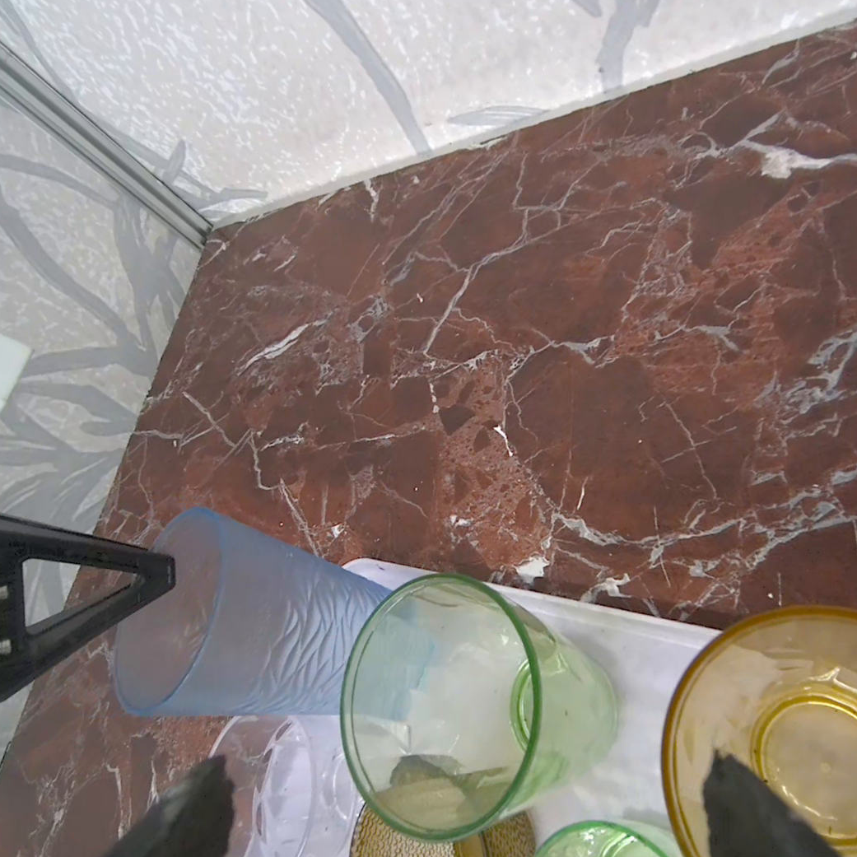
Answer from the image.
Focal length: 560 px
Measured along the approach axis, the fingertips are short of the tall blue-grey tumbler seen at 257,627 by 12.3 cm.
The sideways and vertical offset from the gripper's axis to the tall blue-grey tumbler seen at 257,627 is 9.1 cm to the left and 7.8 cm down.
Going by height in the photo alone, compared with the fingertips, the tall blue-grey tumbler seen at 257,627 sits higher.
